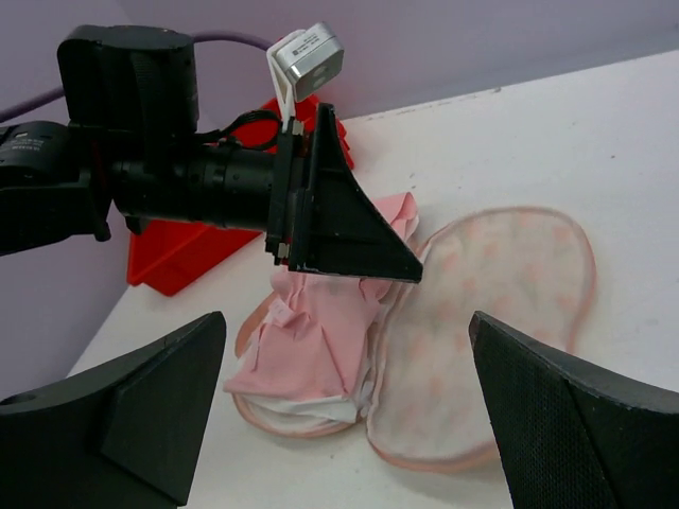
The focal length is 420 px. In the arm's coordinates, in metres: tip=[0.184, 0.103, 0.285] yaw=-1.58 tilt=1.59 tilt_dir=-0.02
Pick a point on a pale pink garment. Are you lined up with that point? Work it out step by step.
Pale pink garment: pixel (305, 354)
Going straight down, the gripper lands at: (504, 482)
Error right in the image ~ -0.169 m
Error up in the image ~ 0.133 m
Image right, in the arm's axes = (cos(yaw), sin(yaw)) = (cos(-1.58), sin(-1.58)) = (-0.009, -1.000)
Image up, in the arm's axes = (-sin(yaw), cos(yaw)) = (1.000, -0.009)
Move = error right * image right + error up * image up = -0.169 * (-0.009, -1.000) + 0.133 * (1.000, -0.009) = (0.135, 0.168) m
Goal = tip + move = (0.184, 0.103) + (0.135, 0.168) = (0.319, 0.271) m
Length of the move = sqrt(0.135**2 + 0.168**2) = 0.216 m
Lined up (within 0.02 m)? 0.216 >= 0.02, so no
